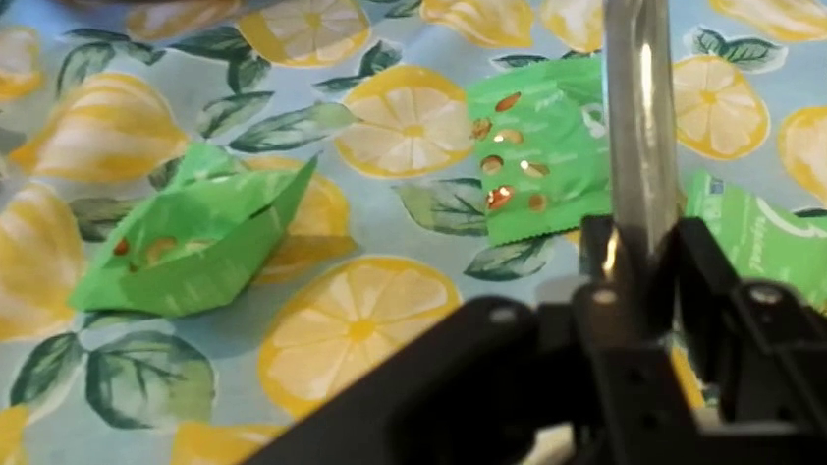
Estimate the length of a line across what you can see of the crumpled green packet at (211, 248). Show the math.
Real size ≈ 5.0 cm
Endpoints: (151, 197), (250, 281)
Size in the image = √((250 − 151)² + (281 − 197)²) = 130 px
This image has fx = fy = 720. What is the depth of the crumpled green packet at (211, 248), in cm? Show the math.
Depth = focal length × real size ÷ size in the image = 720 × 5.0 ÷ 130 = 27.7 cm
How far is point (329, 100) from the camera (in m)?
0.377
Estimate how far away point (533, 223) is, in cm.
32.2
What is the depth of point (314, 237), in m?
0.316
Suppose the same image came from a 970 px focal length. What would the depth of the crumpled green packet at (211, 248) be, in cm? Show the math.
Depth = focal length × real size ÷ size in the image = 970 × 5.0 ÷ 130 = 37.3 cm
